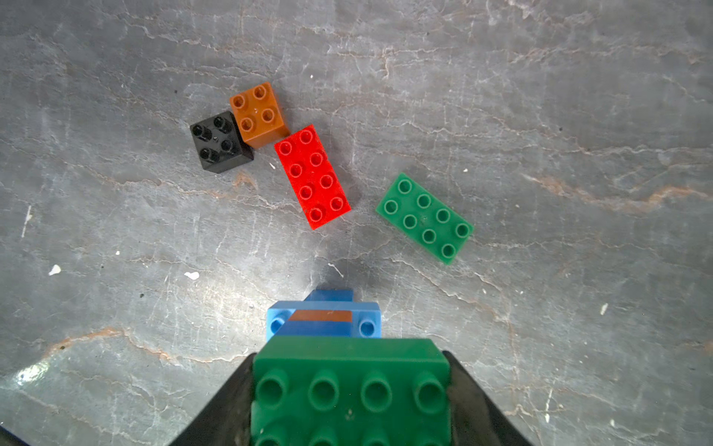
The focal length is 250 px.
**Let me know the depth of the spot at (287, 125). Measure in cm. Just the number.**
19.1

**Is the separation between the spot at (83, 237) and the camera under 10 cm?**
No.

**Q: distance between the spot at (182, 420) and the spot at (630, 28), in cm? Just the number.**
45.0

